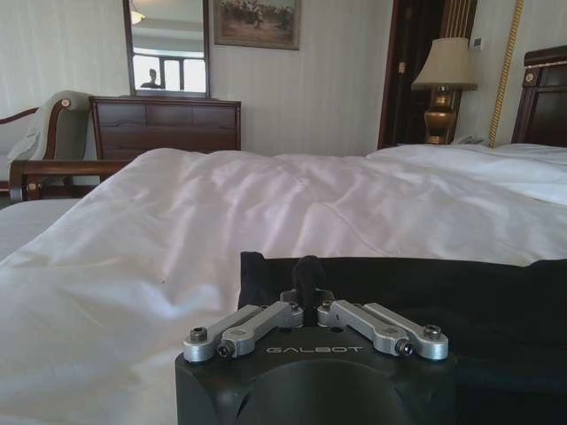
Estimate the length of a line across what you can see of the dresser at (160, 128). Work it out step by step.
Real span ≈ 114.0 cm
Edge pixels: (94, 128), (239, 128)
Span in pixels = 239 - 94 = 145 px
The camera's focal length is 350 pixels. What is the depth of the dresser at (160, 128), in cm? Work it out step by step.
Distance from the camera = focal length * real span / span in pixels = 350 * 114.0 / 145 = 275.2 cm
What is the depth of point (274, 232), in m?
0.55
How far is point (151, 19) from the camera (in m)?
2.99
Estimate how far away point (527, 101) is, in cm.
202.9
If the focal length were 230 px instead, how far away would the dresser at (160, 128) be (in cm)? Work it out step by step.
Distance from the camera = focal length * real span / span in pixels = 230 * 114.0 / 145 = 180.8 cm
